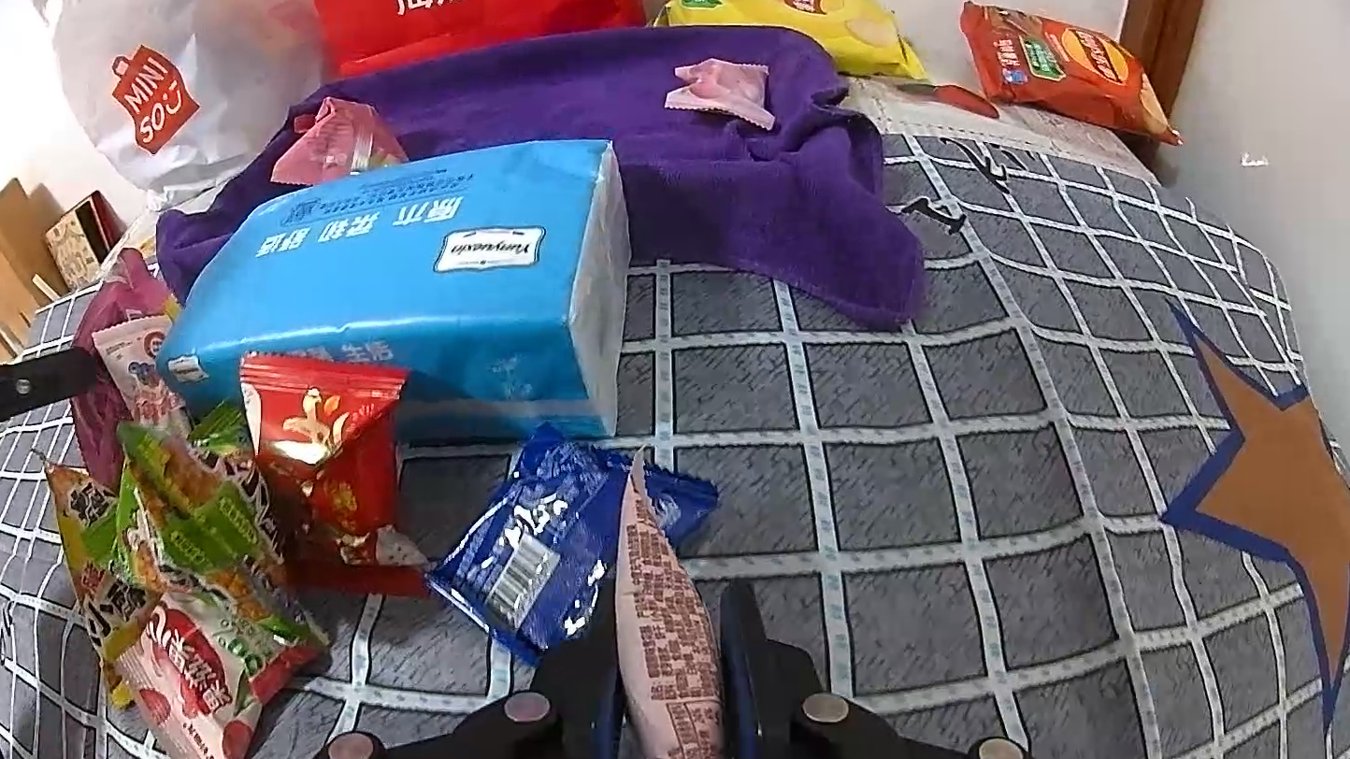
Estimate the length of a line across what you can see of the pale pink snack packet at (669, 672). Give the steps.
Physical size ≈ 1.6 cm
Edge pixels: (622, 677), (720, 667)
Size in the image = sqrt((720 - 622)^2 + (677 - 667)^2) = 99 px
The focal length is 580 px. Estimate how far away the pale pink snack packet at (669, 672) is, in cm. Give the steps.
Distance = focal length * physical size / size in the image = 580 * 1.6 / 99 = 9.4 cm
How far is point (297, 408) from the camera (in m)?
0.13
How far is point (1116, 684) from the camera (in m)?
0.11
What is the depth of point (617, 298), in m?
0.18
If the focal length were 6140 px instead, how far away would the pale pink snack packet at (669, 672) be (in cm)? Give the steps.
Distance = focal length * physical size / size in the image = 6140 * 1.6 / 99 = 99.2 cm
